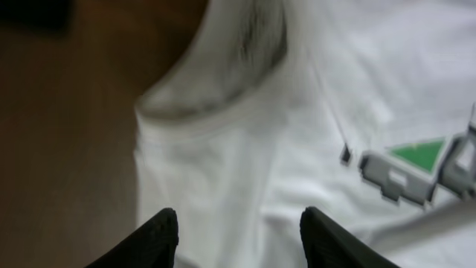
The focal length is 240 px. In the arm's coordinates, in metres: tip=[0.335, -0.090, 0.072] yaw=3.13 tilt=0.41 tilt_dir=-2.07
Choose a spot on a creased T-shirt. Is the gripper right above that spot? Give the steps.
Creased T-shirt: at (303, 73)
Spot straight below the gripper: (215, 169)
Error right in the image ~ 0.064 m
Error up in the image ~ 0.072 m
Image right, in the arm's axes = (cos(yaw), sin(yaw)) = (cos(3.13), sin(3.13)) = (-1.000, 0.012)
Image up, in the arm's axes = (-sin(yaw), cos(yaw)) = (-0.012, -1.000)
Move = error right * image right + error up * image up = 0.064 * (-1.000, 0.012) + 0.072 * (-0.012, -1.000) = (-0.065, -0.071) m
New position = tip + move = (0.335, -0.090) + (-0.065, -0.071) = (0.270, -0.161) m
Length of the move = sqrt((-0.065)**2 + (-0.071)**2) = 0.096 m
Lined up (within 0.02 m)? 0.096 >= 0.02, so no
